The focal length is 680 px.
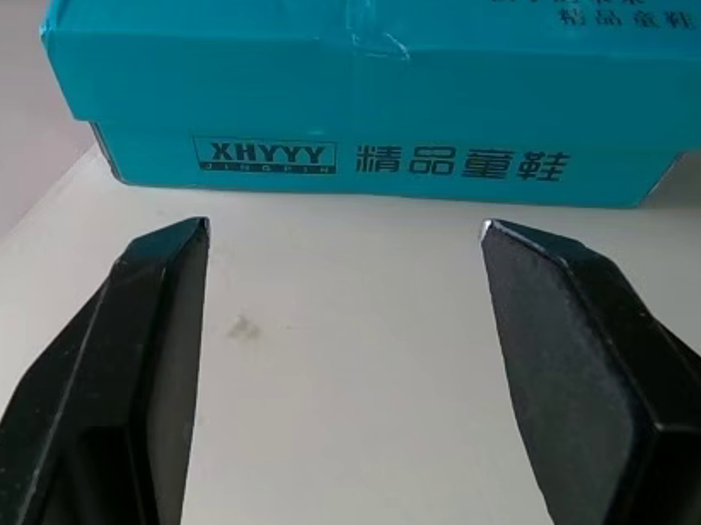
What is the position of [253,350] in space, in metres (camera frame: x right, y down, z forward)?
(-0.035, 0.031, 0.240)

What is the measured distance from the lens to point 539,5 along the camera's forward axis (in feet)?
0.646

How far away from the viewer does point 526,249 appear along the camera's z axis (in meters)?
0.090

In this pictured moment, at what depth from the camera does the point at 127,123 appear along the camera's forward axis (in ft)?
0.757

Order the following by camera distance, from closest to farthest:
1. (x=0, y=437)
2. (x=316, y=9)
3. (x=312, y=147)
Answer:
1. (x=0, y=437)
2. (x=316, y=9)
3. (x=312, y=147)

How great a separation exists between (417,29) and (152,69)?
0.273 ft

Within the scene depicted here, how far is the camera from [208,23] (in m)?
0.193

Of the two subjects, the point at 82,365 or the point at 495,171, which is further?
the point at 495,171

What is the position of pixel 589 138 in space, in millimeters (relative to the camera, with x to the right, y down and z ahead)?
(78, -41, 223)

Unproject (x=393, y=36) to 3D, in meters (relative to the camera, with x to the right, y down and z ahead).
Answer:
(0.012, -0.066, 0.191)

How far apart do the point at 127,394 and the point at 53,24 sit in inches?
6.74

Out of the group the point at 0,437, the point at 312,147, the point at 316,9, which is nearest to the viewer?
the point at 0,437

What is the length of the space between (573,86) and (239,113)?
10.5 centimetres

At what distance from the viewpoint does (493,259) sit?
106mm

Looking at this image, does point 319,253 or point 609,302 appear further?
point 319,253

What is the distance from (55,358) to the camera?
2.65 inches

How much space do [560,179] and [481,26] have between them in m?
0.076

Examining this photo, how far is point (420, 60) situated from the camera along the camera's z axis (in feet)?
0.635

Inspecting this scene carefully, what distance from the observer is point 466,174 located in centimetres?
24.7

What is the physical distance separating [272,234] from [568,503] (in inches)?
7.68

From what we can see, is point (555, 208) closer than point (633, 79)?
No

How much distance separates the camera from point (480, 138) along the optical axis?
226 mm

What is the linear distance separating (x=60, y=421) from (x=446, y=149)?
190 mm
